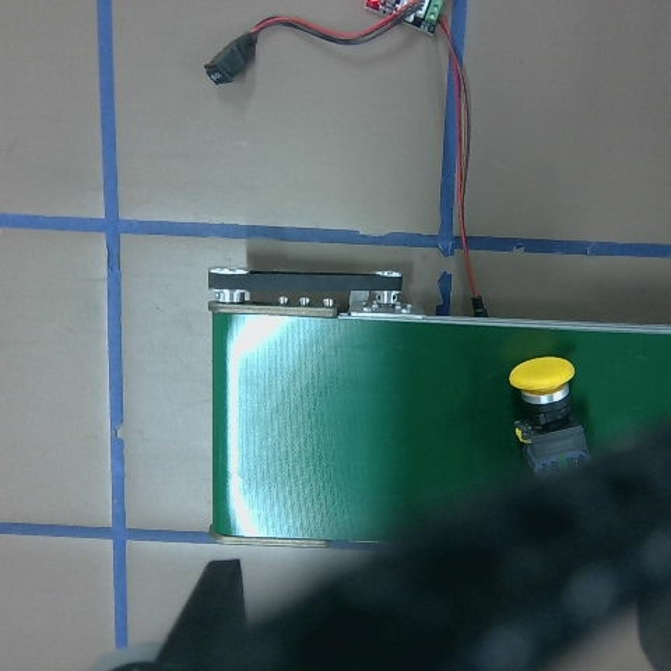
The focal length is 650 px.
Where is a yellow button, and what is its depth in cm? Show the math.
Position in the image: (540, 376)
Opposite edges: (509, 381), (574, 370)
Apparent size = sqrt((574 - 509)^2 + (381 - 370)^2) = 66 px
Actual size ≈ 4.1 cm
Depth = focal length * actual size / apparent size = 650 * 4.1 / 66 = 40.4 cm
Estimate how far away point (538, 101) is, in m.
0.45
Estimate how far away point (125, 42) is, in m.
0.44
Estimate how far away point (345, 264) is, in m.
0.47
